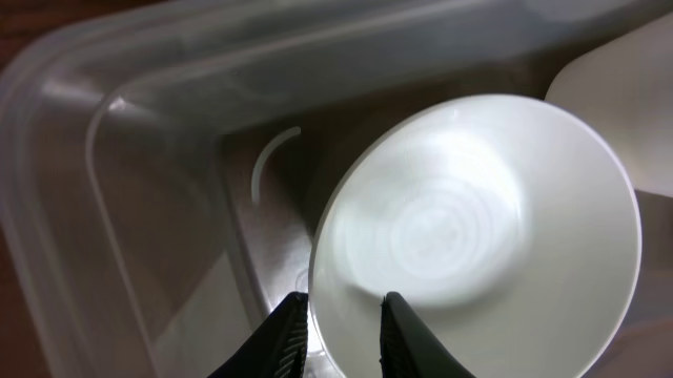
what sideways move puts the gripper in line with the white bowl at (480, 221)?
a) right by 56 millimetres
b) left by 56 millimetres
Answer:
a
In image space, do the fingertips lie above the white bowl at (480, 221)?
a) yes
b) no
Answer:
b
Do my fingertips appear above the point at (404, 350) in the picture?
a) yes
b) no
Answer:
a
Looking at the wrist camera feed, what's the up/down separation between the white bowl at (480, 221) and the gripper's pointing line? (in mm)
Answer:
up by 3 millimetres
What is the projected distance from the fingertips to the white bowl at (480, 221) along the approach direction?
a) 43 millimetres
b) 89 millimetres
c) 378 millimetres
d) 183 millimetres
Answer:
a
